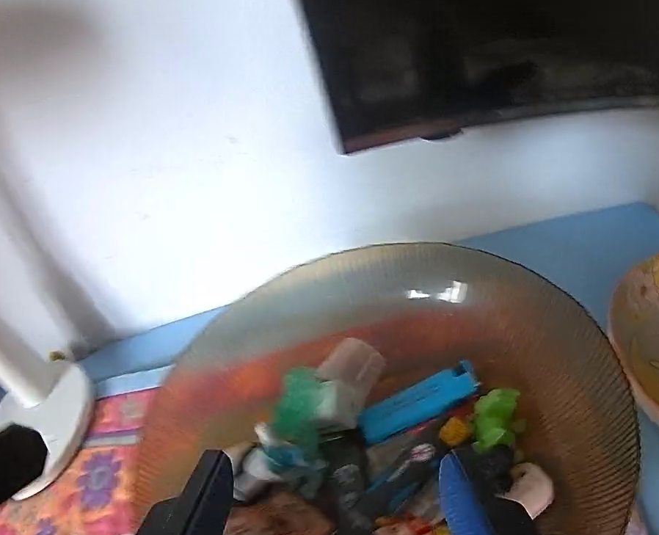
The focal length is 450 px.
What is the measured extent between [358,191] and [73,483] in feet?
1.127

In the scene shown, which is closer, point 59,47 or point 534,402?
point 534,402

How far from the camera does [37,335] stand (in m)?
0.430

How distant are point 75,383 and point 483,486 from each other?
0.398 m

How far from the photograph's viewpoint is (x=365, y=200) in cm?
38.7

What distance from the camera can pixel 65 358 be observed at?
0.428 meters

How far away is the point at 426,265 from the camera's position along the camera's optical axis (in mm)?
296

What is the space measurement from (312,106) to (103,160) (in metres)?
0.173

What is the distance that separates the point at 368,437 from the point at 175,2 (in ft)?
1.065

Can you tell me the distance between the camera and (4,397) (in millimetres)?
422

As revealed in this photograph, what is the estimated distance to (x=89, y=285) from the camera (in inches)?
15.91

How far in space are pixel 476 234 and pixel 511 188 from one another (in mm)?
57

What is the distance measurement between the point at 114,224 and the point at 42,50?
171 millimetres

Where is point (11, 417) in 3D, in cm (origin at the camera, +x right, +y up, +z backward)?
(-32.8, -13.8, -36.1)

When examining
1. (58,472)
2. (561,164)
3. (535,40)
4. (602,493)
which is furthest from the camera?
(561,164)

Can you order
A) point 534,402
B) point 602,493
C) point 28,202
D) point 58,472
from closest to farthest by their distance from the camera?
point 602,493
point 534,402
point 58,472
point 28,202

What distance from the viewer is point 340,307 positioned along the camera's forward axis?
31.4 cm

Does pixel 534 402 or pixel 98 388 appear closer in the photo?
pixel 534 402

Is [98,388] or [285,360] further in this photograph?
[98,388]

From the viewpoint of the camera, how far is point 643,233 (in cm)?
36.5

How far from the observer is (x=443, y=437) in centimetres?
23.2

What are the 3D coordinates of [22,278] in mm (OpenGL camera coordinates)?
(-312, 2, -386)

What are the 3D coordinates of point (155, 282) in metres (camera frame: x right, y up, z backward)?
(-0.166, -0.011, -0.413)
